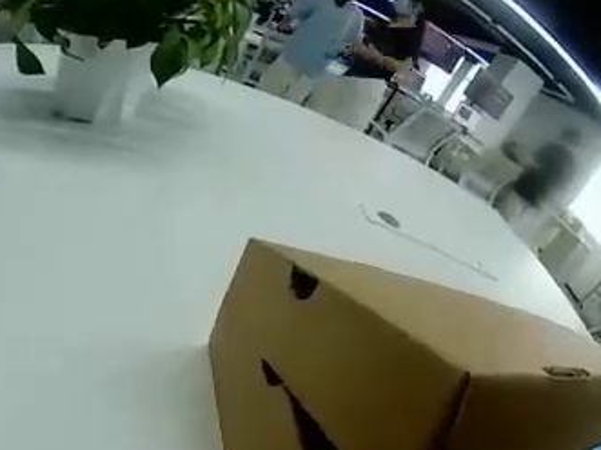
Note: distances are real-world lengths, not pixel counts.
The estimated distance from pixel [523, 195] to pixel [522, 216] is 28 centimeters.
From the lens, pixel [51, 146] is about 39 centimeters away.
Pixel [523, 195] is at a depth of 307 centimeters.
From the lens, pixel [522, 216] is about 325 centimeters away.
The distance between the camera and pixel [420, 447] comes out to 7 centimeters.
